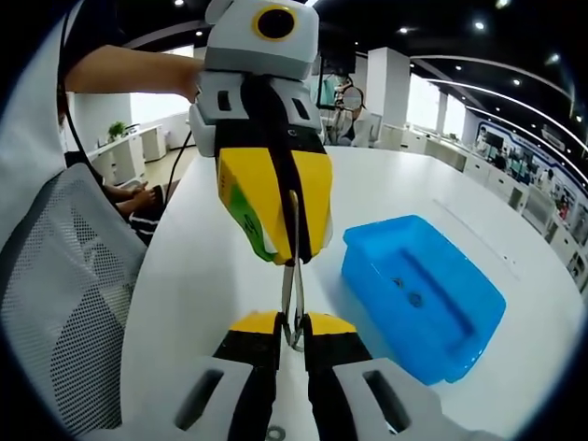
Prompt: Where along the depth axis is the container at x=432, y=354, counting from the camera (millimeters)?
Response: approximately 86 mm

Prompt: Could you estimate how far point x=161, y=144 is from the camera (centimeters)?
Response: approximately 320.2 cm

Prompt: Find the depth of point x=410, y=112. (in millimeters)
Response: approximately 3739 mm

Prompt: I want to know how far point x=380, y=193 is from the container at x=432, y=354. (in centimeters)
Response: approximately 34.7 cm

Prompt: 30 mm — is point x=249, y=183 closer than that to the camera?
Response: no

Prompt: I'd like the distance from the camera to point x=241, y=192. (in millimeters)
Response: approximately 71 mm

